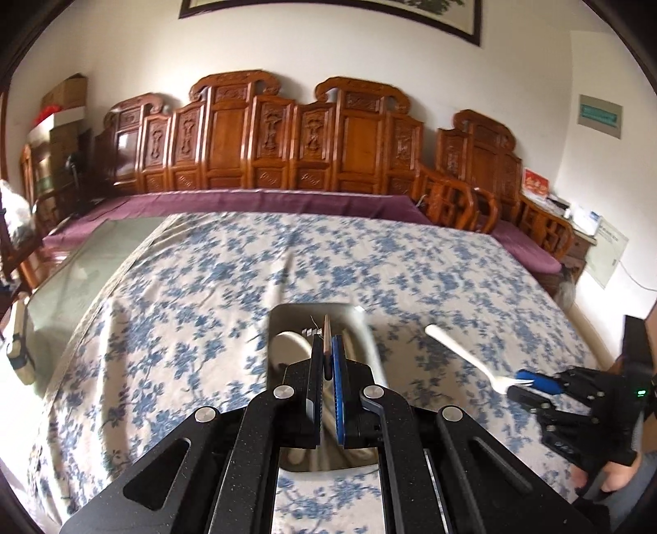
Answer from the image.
How far does the camera sit from the point at (337, 472), in mm? Digits only. Answer: 169
Work out how far the point at (430, 114) is from the camera's viewpoint. (in mm) Digits only. Answer: 1152
Not the pixel distance, the real one: how far is the point at (370, 265) from the point at (489, 105), in mm? Digits only. Answer: 1542
Tell me the distance from the viewpoint to the point at (262, 120). (in mm) Digits only. Answer: 1099
camera-to-point at (518, 126) minus camera-to-point at (370, 265), in mm? Digits only. Answer: 600
What's the camera depth reading for the point at (489, 105), in mm? Digits only. Answer: 1073
How far from the camera would you say the point at (308, 82) is, in mm? Digits only. Answer: 1048
Distance between the point at (337, 472) and the point at (262, 120) please
(in mm) Digits only. Answer: 1404
